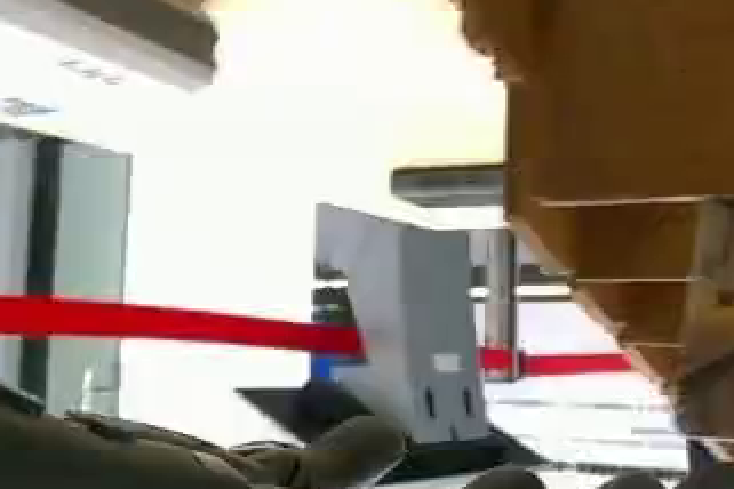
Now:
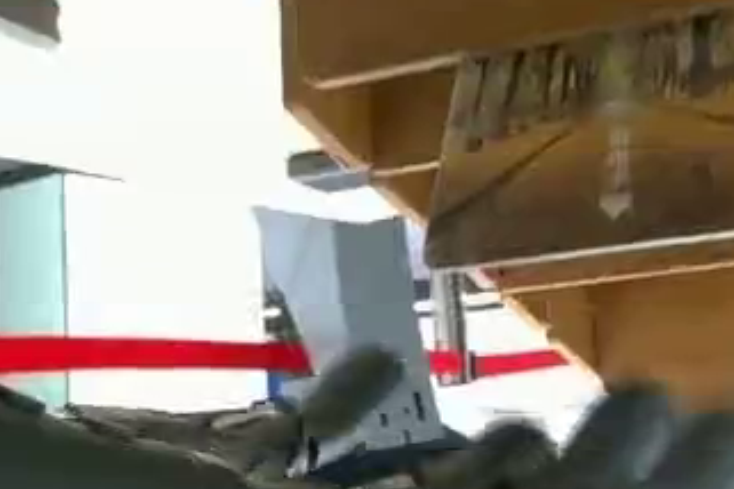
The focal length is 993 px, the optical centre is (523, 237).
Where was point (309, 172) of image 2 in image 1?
[414, 188]
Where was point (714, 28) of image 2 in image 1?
out of view
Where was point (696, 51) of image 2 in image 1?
out of view
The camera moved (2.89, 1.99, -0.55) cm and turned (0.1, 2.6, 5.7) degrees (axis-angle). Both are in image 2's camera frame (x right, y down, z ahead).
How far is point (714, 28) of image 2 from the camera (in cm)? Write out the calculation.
In image 1: out of view, so can't triangulate
Depth by eye ~ 13.8 cm
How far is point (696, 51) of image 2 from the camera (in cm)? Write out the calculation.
In image 1: out of view, so can't triangulate
Depth by eye ~ 13.7 cm
